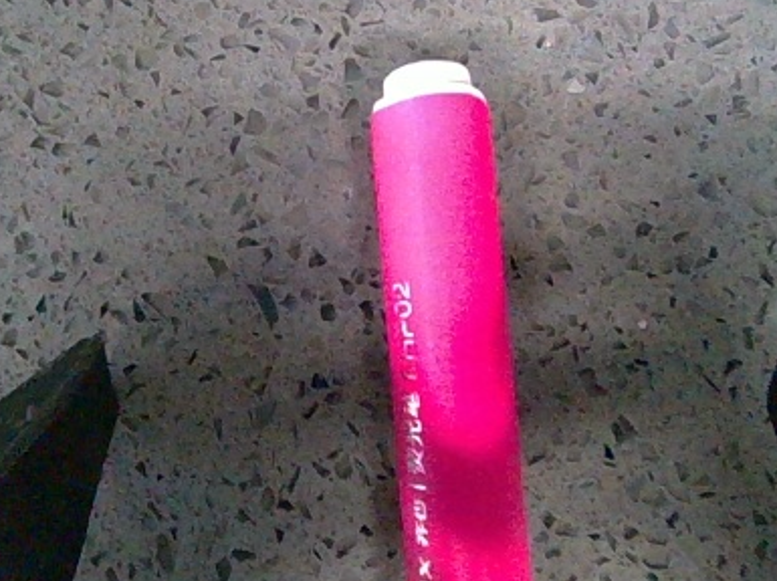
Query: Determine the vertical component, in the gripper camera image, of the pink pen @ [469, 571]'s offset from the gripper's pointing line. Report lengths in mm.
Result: down 12
